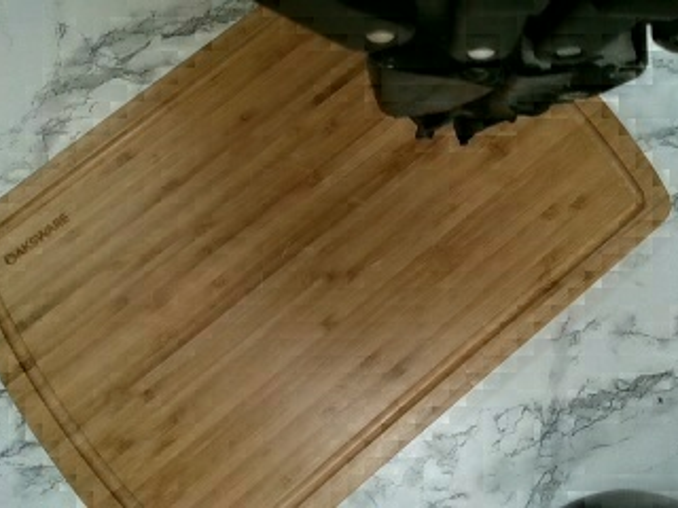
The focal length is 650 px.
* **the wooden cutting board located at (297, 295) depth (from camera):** 42.4 centimetres
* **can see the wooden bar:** no
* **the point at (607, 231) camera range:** 42.9 centimetres
